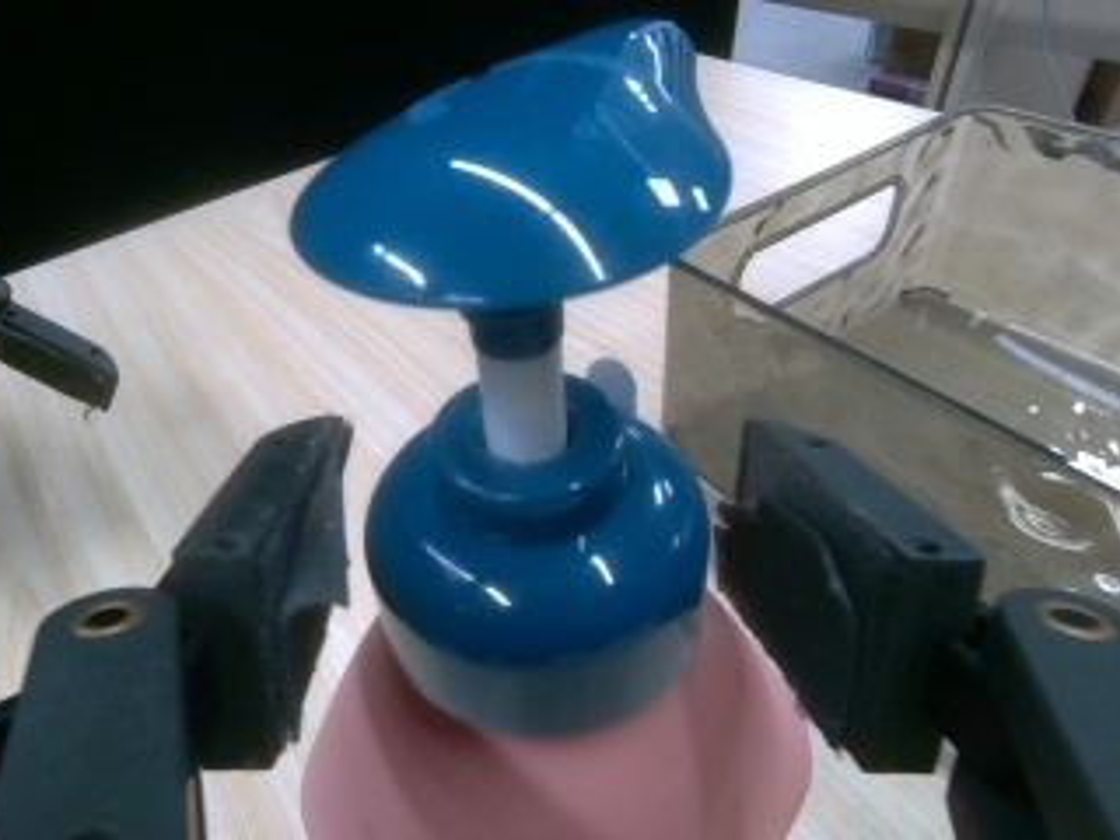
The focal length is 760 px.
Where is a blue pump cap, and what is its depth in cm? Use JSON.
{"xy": [544, 180], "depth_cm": 5.2}
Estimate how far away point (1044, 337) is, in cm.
28.1
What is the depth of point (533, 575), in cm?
7.4
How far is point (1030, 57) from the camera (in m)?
1.389
